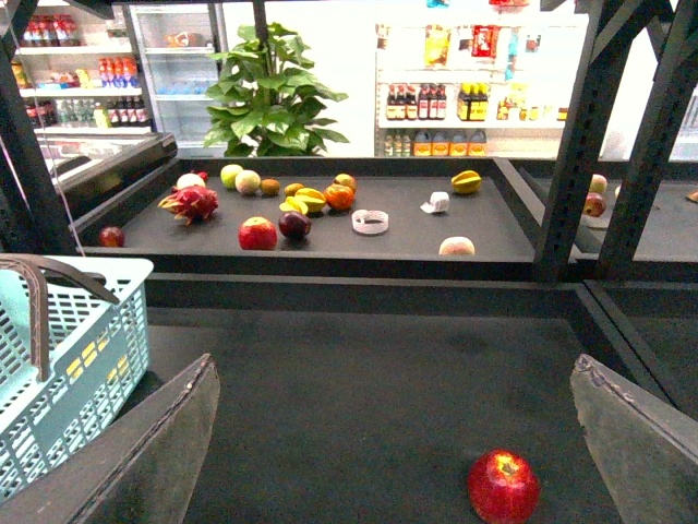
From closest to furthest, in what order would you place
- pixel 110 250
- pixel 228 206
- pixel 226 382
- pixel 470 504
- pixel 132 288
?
pixel 470 504 → pixel 132 288 → pixel 226 382 → pixel 110 250 → pixel 228 206

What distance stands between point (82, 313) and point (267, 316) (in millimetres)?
331

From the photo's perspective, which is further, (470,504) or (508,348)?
(508,348)

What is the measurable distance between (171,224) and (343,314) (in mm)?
695

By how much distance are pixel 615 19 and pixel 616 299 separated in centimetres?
49.5

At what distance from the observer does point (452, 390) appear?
67.5 centimetres

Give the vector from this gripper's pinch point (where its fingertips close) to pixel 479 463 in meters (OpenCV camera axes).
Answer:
(0.143, 0.205, 0.401)

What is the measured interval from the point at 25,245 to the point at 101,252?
0.136 meters

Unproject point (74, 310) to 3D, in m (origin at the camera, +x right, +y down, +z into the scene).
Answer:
(-0.386, 0.061, 0.605)

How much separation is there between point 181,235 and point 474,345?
84.5cm

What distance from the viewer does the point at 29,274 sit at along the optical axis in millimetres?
424

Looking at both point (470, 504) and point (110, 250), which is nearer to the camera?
point (470, 504)

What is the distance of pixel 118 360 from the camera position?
0.606 m

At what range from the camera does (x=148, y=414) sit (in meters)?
0.077

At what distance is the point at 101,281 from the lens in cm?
61.3

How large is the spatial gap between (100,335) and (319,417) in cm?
31.4

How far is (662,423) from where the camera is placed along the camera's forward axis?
0.074 metres

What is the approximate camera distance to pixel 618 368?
66.0 cm

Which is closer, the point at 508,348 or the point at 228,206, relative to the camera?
the point at 508,348

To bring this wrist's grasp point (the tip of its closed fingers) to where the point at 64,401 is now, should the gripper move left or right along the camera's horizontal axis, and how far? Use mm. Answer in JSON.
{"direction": "left", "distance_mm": 324}

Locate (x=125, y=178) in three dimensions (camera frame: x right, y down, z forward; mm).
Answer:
(-726, -289, 1402)

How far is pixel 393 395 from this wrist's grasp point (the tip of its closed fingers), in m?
0.598

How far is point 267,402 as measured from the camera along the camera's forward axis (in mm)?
662

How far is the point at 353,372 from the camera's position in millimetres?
714

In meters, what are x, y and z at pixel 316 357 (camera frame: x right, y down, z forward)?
(-0.056, 0.155, 0.749)

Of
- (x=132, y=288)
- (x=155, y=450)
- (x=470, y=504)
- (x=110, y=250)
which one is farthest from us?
(x=110, y=250)

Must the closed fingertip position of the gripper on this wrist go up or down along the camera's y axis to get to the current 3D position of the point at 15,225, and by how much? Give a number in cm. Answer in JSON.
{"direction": "up", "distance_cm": 10.3}
